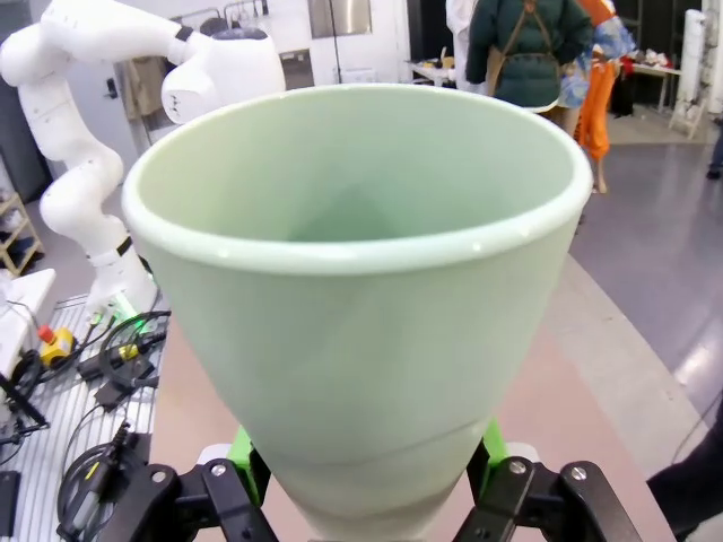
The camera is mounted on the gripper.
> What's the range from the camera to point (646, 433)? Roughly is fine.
1.2 metres
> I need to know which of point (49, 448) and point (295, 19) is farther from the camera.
Point (295, 19)
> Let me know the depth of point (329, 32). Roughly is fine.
3.4 metres
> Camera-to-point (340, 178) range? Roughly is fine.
0.1 metres
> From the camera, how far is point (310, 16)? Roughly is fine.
3.3 metres
